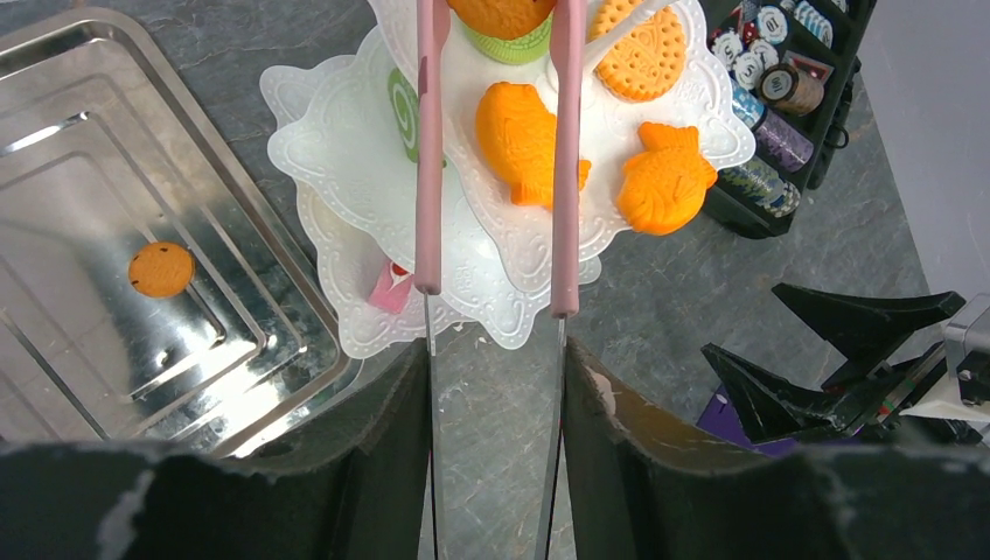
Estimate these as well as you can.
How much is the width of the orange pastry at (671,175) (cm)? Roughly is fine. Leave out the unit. 4
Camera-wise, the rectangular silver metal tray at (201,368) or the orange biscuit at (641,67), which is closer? orange biscuit
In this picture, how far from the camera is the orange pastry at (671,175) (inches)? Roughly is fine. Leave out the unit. 8
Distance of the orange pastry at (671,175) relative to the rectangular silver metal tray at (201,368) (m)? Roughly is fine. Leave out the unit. 0.38
